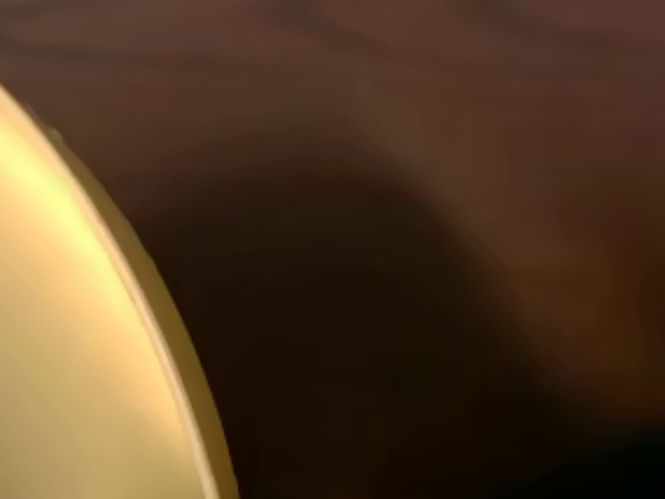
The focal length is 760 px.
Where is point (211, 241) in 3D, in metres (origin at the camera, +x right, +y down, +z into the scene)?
(-0.049, -0.003, 0.300)

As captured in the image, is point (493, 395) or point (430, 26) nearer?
point (493, 395)

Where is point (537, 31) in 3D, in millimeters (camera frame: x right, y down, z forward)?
(79, -86, 320)

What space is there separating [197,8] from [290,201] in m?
0.147

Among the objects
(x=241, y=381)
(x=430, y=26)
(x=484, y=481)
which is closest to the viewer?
(x=484, y=481)

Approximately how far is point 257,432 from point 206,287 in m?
0.065

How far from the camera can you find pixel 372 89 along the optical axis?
0.325 m

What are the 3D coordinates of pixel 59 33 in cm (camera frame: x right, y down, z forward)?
(-15.3, -12.1, 41.2)

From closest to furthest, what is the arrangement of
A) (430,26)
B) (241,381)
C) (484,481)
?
(484,481)
(241,381)
(430,26)

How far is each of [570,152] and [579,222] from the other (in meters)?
0.030

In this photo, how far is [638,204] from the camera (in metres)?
0.265

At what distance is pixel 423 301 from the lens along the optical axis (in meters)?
0.263

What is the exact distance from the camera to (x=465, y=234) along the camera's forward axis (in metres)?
0.274

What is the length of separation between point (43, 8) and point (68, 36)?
0.135 ft

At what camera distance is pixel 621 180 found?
272 mm

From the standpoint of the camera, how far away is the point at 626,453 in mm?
221

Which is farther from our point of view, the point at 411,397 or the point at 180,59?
the point at 180,59

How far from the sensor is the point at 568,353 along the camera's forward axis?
0.241 metres

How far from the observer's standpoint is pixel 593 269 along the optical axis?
10.05 inches

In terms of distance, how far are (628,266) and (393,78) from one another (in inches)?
4.94

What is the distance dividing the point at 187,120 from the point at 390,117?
94mm

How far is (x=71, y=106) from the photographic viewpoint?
1.225 feet

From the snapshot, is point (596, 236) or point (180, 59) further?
point (180, 59)
